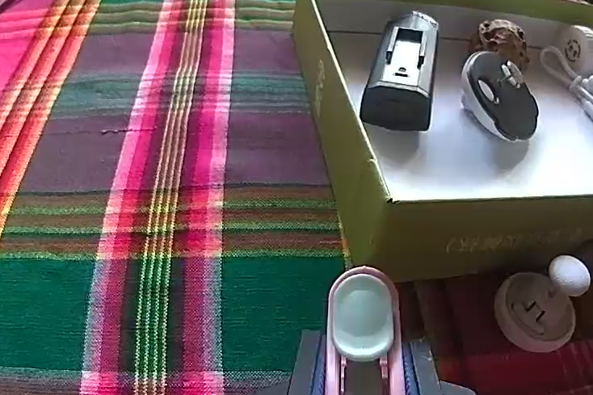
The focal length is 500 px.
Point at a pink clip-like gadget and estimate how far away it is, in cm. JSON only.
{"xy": [363, 325], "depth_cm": 11.2}
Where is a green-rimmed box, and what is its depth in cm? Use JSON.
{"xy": [448, 200], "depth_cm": 12.0}
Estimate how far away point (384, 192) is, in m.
0.116
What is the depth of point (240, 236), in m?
0.149
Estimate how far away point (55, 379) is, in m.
0.109
